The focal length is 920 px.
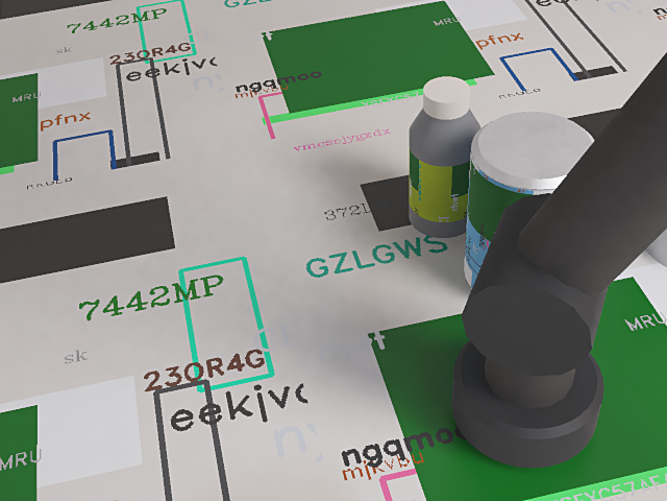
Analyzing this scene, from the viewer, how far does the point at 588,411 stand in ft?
1.633

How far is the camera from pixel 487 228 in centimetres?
56.0

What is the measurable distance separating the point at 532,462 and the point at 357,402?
0.354 ft

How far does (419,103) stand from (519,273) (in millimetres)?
368

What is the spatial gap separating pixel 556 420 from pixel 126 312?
0.291 metres

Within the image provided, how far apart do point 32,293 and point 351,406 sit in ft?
0.804

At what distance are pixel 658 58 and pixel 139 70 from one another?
46.1cm

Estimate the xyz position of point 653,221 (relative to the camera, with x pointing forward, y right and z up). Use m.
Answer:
(0.390, 0.135, 0.012)

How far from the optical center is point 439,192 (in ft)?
2.045

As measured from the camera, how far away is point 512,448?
0.500 m

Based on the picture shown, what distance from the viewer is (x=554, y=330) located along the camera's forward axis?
0.437m

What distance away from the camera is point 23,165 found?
743 millimetres

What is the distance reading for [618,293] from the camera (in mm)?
604

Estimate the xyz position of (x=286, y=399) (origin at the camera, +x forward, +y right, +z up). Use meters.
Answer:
(0.556, -0.029, -0.090)

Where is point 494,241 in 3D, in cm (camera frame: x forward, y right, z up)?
(46.8, 8.2, 0.5)

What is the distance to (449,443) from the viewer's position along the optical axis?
52.8 centimetres

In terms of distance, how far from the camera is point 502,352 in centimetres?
46.1
